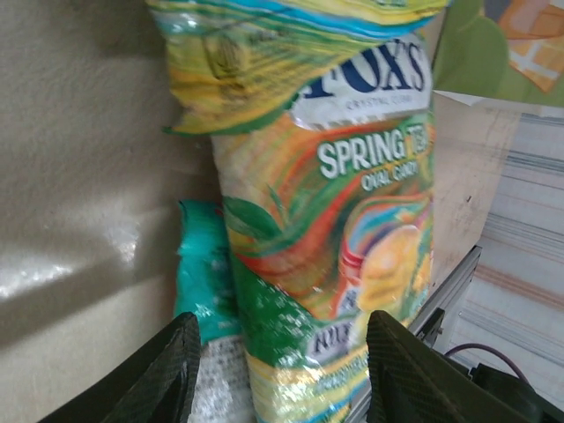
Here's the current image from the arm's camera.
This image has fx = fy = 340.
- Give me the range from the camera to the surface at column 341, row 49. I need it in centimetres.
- about 8.9 cm
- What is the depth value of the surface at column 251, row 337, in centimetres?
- about 9.9 cm
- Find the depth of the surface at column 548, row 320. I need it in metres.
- about 0.607 m
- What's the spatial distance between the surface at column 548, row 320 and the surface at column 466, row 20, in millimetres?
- about 637 mm
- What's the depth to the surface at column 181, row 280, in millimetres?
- about 99 mm
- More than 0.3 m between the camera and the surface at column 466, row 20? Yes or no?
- no
